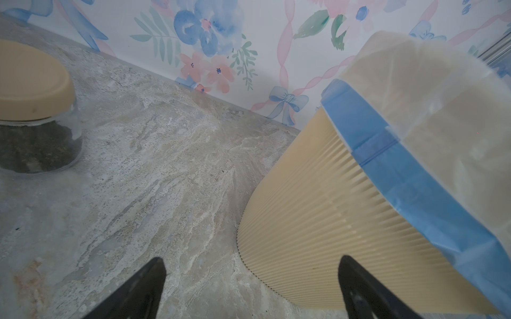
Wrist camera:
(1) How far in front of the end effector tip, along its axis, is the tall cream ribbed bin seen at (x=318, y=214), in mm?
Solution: 67 mm.
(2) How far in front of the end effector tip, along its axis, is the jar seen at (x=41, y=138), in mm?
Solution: 113 mm.
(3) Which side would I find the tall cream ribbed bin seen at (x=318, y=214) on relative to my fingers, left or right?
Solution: Right.
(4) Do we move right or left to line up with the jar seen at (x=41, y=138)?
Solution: Left.
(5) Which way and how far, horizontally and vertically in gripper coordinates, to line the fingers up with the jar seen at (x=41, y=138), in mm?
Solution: Left: 217 mm; up: 26 mm.
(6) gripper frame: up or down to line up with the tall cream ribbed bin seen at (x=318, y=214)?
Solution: Down.
